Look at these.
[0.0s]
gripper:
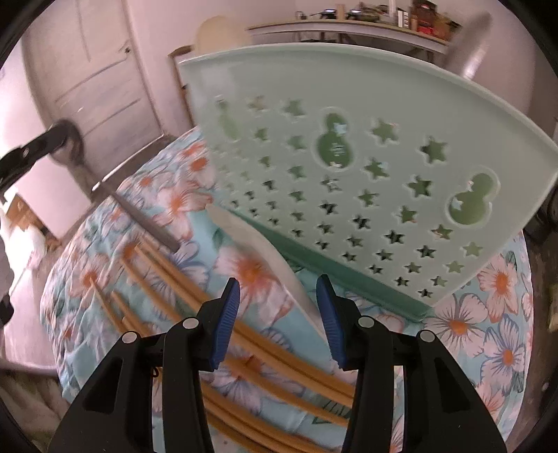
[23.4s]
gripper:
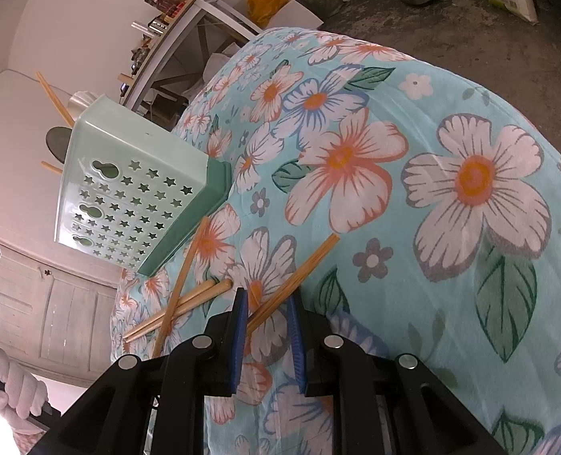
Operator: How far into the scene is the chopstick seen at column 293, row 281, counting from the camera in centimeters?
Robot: ~11.2 cm
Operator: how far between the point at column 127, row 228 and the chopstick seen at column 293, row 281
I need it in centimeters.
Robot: ~19.6 cm
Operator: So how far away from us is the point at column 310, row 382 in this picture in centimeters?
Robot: ~6.5 cm
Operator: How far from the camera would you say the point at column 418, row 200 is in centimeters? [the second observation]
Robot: ~8.7 cm
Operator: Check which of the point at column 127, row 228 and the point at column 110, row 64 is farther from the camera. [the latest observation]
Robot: the point at column 110, row 64
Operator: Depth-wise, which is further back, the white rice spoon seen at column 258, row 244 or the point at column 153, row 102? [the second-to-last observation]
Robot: the point at column 153, row 102
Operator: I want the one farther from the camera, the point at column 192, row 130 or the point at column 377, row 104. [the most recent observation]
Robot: the point at column 192, row 130
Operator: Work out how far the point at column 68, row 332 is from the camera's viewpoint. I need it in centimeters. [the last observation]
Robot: ~119.2 cm
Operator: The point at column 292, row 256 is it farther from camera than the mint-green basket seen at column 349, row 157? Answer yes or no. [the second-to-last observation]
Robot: yes
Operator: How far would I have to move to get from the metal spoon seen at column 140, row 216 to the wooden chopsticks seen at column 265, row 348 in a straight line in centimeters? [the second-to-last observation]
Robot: ~19.2 cm
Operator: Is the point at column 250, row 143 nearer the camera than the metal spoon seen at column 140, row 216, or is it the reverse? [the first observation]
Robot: the point at column 250, row 143
